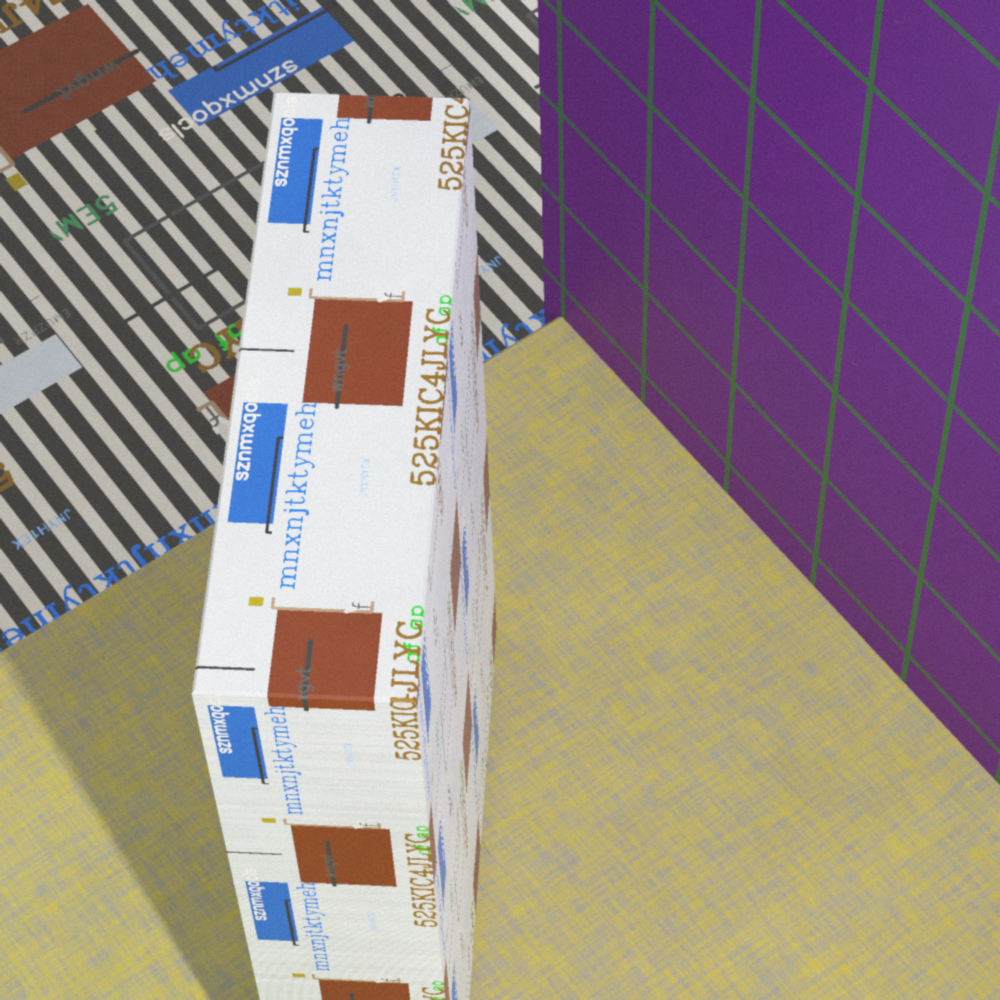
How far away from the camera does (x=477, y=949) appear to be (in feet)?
3.376

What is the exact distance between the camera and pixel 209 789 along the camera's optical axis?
3.497 feet

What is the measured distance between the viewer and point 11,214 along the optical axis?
7.632 feet

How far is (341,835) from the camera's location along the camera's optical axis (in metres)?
0.810

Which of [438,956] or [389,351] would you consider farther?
[438,956]

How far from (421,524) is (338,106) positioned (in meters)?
0.145

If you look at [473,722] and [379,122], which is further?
[473,722]

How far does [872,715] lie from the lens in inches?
42.35

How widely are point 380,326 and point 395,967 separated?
196mm

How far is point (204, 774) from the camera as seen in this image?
106.9cm

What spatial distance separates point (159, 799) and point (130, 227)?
4.271 ft

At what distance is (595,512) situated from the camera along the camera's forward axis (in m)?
1.127

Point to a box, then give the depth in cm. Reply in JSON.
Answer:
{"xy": [355, 560], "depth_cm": 77.0}

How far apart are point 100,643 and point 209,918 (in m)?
0.121

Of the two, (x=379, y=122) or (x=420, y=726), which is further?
(x=379, y=122)

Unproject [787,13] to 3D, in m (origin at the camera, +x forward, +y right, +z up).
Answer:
(0.896, 0.086, 0.145)

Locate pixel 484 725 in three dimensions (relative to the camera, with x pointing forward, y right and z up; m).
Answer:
(1.046, -0.005, -0.079)

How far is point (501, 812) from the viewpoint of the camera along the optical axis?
105.8 centimetres
